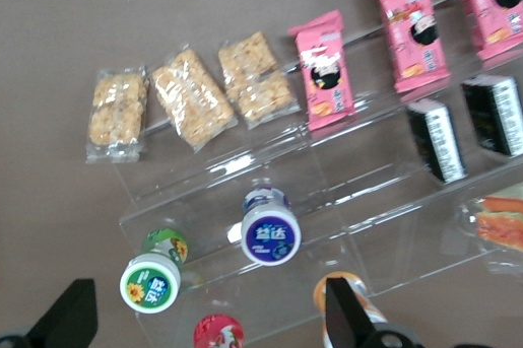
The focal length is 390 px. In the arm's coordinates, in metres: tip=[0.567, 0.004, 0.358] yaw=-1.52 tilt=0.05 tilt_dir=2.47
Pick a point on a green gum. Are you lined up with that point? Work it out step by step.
Green gum: pixel (153, 281)
Where the gripper would land: (242, 142)
Error right in the picture ≈ -0.079 m
Error up in the picture ≈ -0.103 m
Picture right, in the arm's axes = (cos(yaw), sin(yaw)) = (cos(-1.52), sin(-1.52)) = (0.051, -0.999)
Picture up, in the arm's axes = (-sin(yaw), cos(yaw)) = (0.999, 0.051)
Move = error right * picture right + error up * picture up = -0.079 * (0.051, -0.999) + (-0.103) * (0.999, 0.051) = (-0.107, 0.074) m
Goal = tip + move = (0.567, 0.004) + (-0.107, 0.074) = (0.460, 0.078) m
Length of the move = sqrt((-0.107)^2 + 0.074^2) = 0.130 m
Lined up (within 0.02 m)? 0.130 >= 0.02, so no
